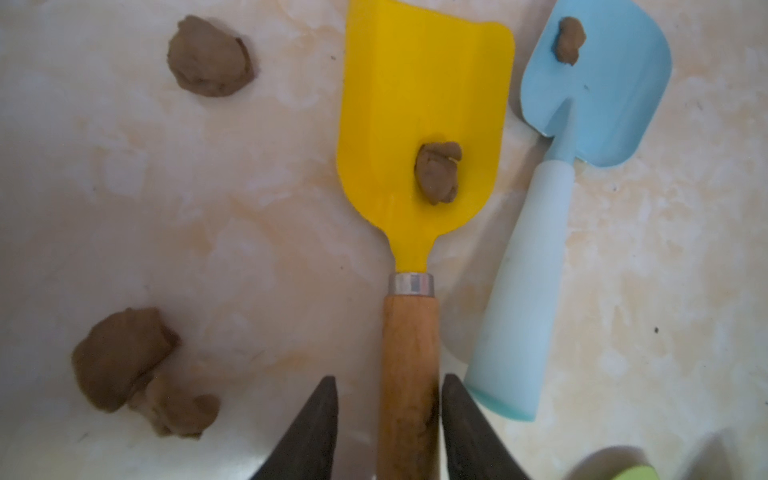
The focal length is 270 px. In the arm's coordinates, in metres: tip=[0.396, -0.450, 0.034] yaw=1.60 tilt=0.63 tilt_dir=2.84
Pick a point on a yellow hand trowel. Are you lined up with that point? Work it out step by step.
Yellow hand trowel: at (424, 104)
Going straight down, the gripper lands at: (388, 390)
Gap right in the image ≈ 0.016 m
Gap up in the image ≈ 0.103 m
Image right, in the arm's axes = (cos(yaw), sin(yaw)) = (cos(1.60), sin(1.60)) = (-0.029, 1.000)
Image up, in the arm's axes = (-sin(yaw), cos(yaw)) = (-1.000, -0.029)
Move = gap right × image right + gap up × image up = 0.016 × (-0.029, 1.000) + 0.103 × (-1.000, -0.029) = (-0.103, 0.013) m
New position = tip + move = (0.396, -0.450) + (-0.103, 0.013) = (0.293, -0.437) m
Length of the move = √((-0.103)² + 0.013²) = 0.104 m
Lined up (within 0.02 m)? 0.104 ≥ 0.02, so no
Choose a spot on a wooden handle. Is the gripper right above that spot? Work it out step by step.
Wooden handle: at (409, 332)
Going straight down, the gripper lands at: (388, 390)
Gap right in the image ≈ 0.007 m
Gap up in the image ≈ 0.019 m
Image right, in the arm's axes = (cos(yaw), sin(yaw)) = (cos(1.60), sin(1.60)) = (-0.029, 1.000)
Image up, in the arm's axes = (-sin(yaw), cos(yaw)) = (-1.000, -0.029)
Move = gap right × image right + gap up × image up = 0.007 × (-0.029, 1.000) + 0.019 × (-1.000, -0.029) = (-0.019, 0.006) m
New position = tip + move = (0.396, -0.450) + (-0.019, 0.006) = (0.377, -0.444) m
Length of the move = √((-0.019)² + 0.006²) = 0.01992 m
Lined up (within 0.02 m)? 0.01992 < 0.02, so yes
